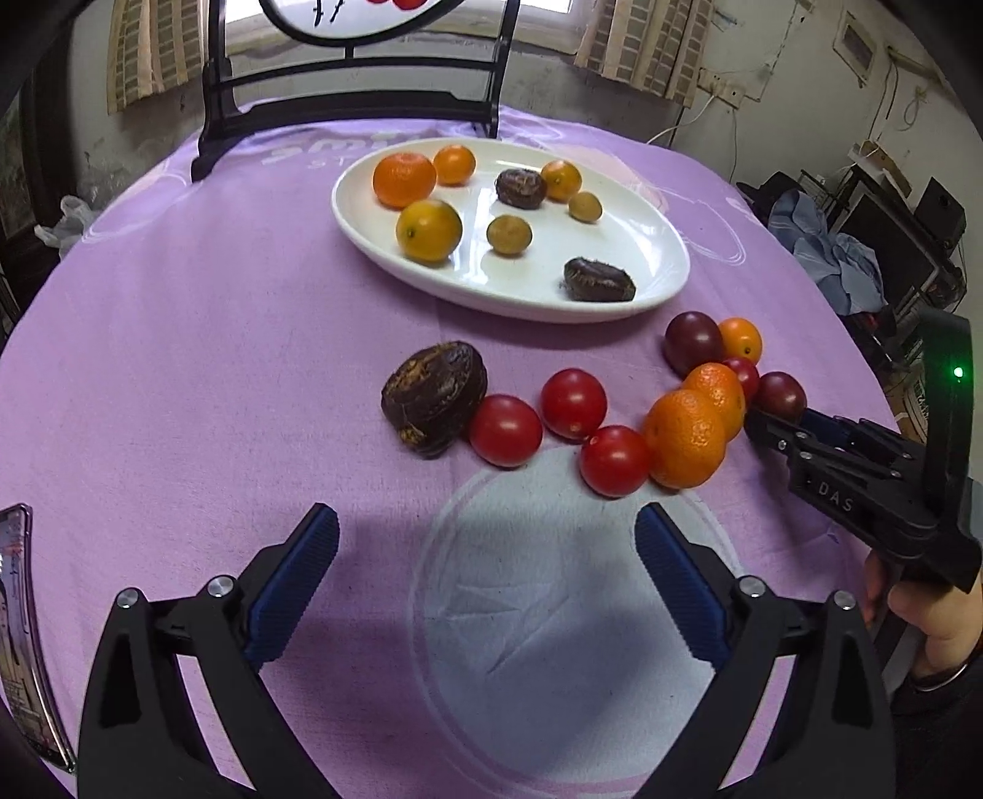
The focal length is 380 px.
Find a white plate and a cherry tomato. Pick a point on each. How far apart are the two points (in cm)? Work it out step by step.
White plate: at (633, 236), depth ≈ 27.5 cm
Cherry tomato: at (507, 428), depth ≈ 14.3 cm
Gap in the image plane ≈ 18.7 cm
Depth gap = 27.5 − 14.3 = 13.2 cm
Total distance = √(gap in the image plane² + depth gap²) = √(18.7² + 13.2²) = 22.9 cm
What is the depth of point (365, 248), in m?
0.170
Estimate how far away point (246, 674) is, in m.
0.043
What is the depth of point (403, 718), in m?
0.095
